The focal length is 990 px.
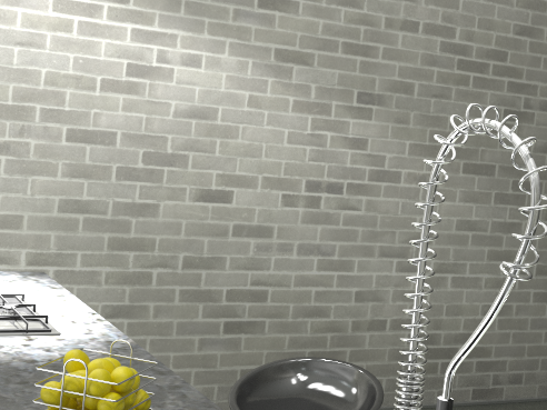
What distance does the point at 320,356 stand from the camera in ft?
18.5

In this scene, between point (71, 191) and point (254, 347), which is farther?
point (254, 347)

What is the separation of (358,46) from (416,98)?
19.7 inches

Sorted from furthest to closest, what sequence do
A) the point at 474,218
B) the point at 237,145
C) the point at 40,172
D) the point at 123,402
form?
the point at 474,218 > the point at 237,145 > the point at 40,172 > the point at 123,402

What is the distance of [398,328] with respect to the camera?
5866 millimetres

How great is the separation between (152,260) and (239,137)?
0.79m

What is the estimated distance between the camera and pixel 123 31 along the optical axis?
486 cm

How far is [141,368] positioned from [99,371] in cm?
62

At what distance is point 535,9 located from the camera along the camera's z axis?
6034mm

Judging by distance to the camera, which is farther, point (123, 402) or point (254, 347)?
point (254, 347)

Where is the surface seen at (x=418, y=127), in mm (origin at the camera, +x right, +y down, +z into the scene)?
(851, -457, 5747)

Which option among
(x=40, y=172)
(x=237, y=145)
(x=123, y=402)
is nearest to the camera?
(x=123, y=402)

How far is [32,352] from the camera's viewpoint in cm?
267

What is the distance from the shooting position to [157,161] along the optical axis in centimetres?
503

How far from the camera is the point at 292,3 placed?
17.3 feet

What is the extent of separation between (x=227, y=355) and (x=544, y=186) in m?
2.35

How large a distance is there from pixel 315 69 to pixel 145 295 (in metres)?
1.52

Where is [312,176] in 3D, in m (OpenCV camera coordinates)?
(0.22, -0.16, 5.47)

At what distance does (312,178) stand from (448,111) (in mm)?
989

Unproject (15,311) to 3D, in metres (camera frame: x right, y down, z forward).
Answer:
(-0.77, 0.31, 2.97)

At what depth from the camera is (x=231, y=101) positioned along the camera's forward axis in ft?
17.0

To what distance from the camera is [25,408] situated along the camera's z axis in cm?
221

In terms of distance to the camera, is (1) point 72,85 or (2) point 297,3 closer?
(1) point 72,85
